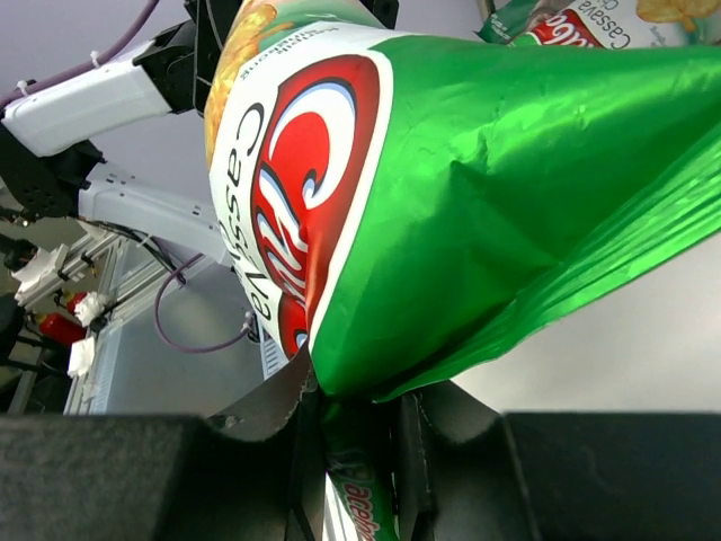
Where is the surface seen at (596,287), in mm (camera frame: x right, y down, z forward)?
(35, 2, 66)

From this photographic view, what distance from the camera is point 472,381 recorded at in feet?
1.549

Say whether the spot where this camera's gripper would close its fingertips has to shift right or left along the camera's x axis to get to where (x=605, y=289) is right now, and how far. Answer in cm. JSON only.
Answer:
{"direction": "right", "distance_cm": 3.8}

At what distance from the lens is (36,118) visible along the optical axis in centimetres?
43.6

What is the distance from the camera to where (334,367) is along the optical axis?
0.086 metres

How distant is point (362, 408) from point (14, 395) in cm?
307.6

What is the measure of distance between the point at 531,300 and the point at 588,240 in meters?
0.013

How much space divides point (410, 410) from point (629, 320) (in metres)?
0.429

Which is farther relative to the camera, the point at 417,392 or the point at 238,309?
the point at 238,309

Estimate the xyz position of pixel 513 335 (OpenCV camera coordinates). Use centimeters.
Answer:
(2.5, 1.0, 7.5)

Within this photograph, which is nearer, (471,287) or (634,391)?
(471,287)

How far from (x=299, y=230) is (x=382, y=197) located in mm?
26

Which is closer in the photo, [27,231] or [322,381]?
[322,381]

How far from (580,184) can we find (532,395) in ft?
1.349

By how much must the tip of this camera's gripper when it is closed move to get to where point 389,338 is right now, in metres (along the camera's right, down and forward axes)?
(0.006, -0.008, -0.069)

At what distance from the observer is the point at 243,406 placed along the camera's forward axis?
0.264 feet

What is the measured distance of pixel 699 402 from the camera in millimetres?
361

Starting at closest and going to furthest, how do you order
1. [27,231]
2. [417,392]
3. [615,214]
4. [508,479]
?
[508,479], [615,214], [417,392], [27,231]

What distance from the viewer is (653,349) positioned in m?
0.401

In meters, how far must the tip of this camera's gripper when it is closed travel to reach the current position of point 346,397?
0.058

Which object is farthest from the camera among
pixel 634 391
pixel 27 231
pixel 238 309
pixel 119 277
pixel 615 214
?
pixel 27 231

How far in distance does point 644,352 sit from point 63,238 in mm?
1560

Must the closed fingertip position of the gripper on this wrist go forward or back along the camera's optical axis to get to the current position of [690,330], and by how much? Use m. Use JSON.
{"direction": "forward", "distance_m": 0.247}

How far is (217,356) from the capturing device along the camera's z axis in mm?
715

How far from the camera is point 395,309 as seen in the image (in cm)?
7.7

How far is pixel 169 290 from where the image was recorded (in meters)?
0.930

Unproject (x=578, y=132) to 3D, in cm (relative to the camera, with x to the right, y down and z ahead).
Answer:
(3.0, -2.0, 6.2)
